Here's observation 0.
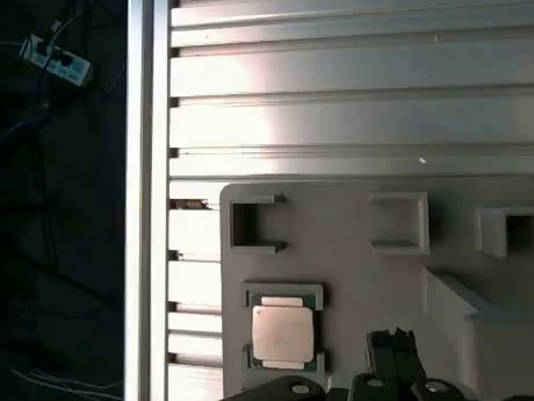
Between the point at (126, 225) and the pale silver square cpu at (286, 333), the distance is 140 mm.
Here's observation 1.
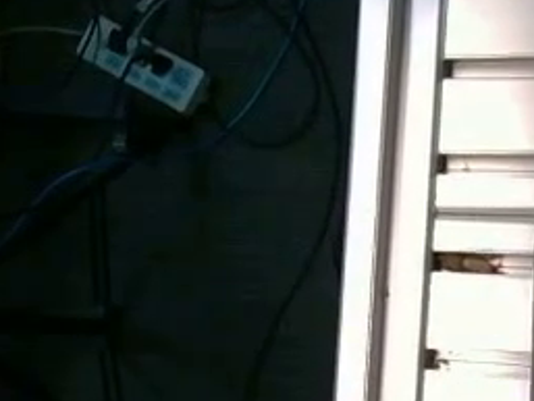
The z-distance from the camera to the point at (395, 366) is 299 mm.
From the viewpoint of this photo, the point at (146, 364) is 1231 mm away.
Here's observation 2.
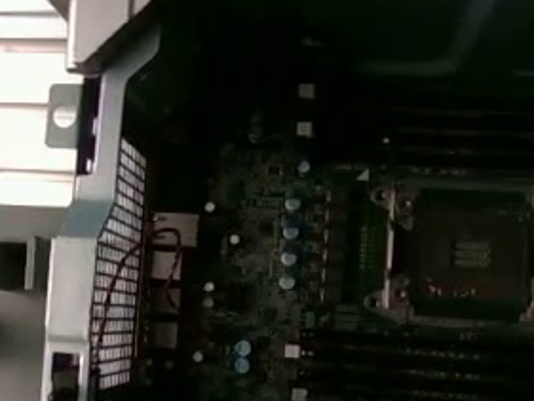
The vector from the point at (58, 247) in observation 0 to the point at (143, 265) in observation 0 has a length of 1037 mm.
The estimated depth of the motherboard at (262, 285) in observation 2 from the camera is 396 mm.
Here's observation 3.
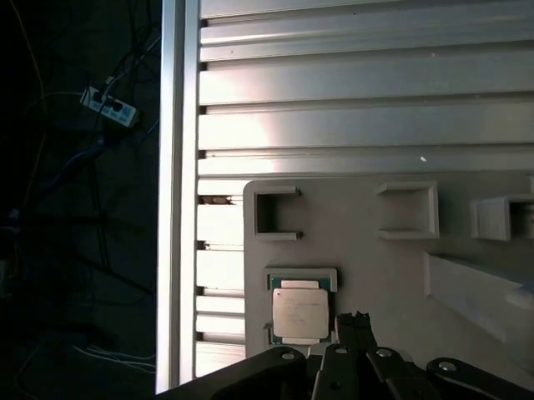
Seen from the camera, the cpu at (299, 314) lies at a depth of 243 mm.
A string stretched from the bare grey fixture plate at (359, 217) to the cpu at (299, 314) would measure 84 mm.
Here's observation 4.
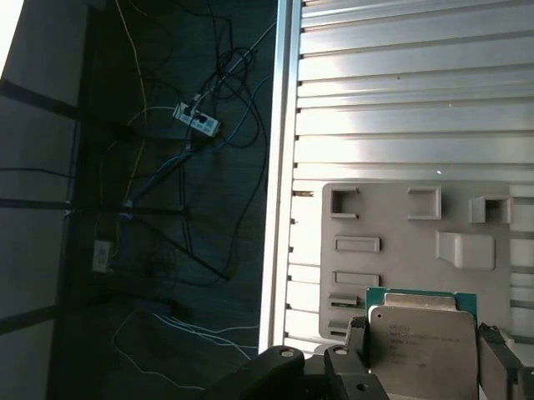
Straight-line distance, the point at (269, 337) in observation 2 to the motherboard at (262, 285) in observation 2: 27 mm.
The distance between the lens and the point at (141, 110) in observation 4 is 1496 mm.
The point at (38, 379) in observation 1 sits 1322 mm from the camera.
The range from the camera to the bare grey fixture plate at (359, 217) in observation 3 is 247 mm.
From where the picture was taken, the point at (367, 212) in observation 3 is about 246 mm away.
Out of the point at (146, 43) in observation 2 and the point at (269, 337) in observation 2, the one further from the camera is the point at (269, 337) in observation 2.
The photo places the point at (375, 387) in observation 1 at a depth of 299 mm.
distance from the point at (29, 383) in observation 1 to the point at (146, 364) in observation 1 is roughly 219 mm
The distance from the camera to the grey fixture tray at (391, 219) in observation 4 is 350 mm.
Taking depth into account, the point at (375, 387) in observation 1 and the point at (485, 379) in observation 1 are 41 mm apart.
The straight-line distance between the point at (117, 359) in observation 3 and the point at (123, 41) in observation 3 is 1151 mm.
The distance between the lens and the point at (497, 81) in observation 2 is 399 mm.
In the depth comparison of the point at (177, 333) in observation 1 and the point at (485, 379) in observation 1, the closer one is the point at (485, 379) in observation 1.
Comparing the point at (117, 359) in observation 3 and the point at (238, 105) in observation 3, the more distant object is the point at (117, 359) in observation 3.
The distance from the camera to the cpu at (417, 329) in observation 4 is 139 mm.
